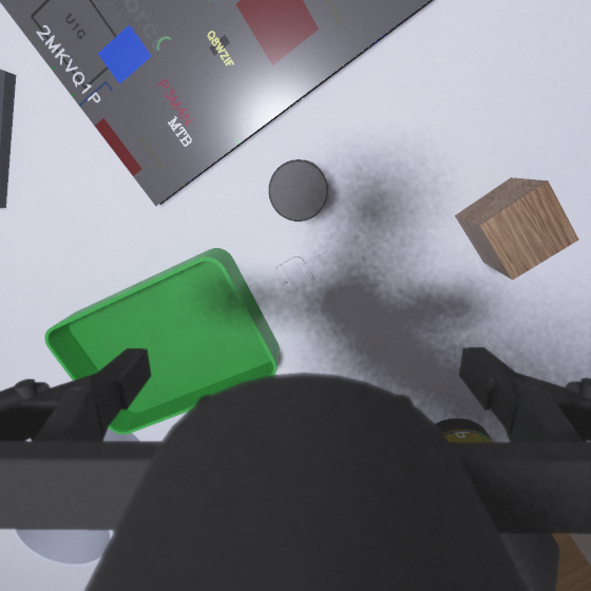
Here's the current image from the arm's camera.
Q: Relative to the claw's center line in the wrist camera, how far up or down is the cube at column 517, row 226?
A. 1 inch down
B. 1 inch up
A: B.
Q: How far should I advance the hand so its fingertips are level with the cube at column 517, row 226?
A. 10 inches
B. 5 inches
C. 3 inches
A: B.
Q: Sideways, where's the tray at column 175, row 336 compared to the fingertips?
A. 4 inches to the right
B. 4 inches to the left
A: B.
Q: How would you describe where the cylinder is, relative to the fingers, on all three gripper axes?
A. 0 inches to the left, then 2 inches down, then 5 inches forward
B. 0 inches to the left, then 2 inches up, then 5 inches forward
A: B.
